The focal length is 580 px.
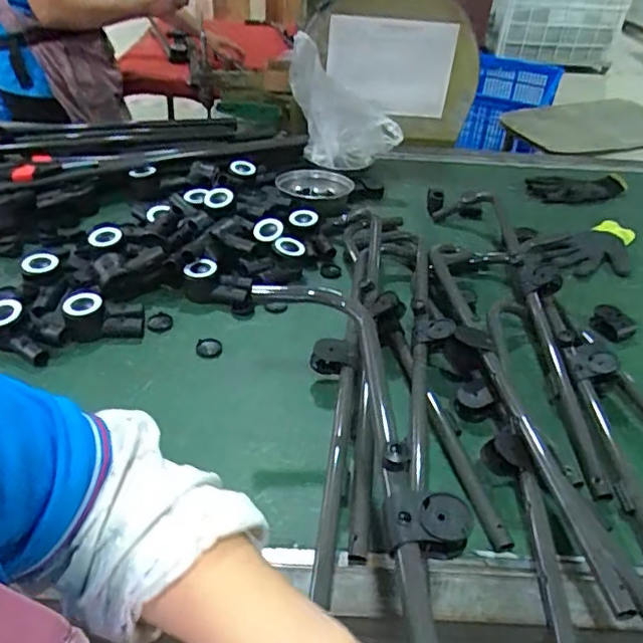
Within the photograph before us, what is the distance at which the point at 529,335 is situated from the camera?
33.34 inches

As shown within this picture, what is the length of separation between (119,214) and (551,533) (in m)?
0.875

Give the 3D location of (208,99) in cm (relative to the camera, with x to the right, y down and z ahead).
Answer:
(-31.2, -61.2, 161.2)

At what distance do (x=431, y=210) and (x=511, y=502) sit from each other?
618 millimetres

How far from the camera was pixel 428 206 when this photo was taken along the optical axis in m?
1.097

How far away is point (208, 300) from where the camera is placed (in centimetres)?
87.7

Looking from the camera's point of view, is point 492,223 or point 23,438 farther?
point 492,223

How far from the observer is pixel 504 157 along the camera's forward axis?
4.309 ft

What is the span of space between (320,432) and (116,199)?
66.3 cm

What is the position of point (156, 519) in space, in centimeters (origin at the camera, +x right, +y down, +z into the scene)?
(-9.5, 11.4, 33.4)

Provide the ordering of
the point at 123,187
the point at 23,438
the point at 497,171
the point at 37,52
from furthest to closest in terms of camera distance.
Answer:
the point at 37,52 > the point at 497,171 > the point at 123,187 > the point at 23,438

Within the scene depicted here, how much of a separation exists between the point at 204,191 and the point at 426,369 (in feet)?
1.638

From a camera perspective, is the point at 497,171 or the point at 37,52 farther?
the point at 37,52

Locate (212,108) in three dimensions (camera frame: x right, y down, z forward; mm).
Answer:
(-296, -581, 1585)

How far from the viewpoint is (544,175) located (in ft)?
4.149

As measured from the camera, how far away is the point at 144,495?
13.46 inches

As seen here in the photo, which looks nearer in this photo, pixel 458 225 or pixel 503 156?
pixel 458 225

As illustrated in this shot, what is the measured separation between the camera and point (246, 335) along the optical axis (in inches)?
33.00

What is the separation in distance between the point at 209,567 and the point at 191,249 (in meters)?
0.616

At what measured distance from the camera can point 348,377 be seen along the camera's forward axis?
0.736 m

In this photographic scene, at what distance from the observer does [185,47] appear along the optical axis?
5.752 ft

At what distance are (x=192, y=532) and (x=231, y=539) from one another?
0.027 metres

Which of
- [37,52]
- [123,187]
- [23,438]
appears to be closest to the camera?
[23,438]
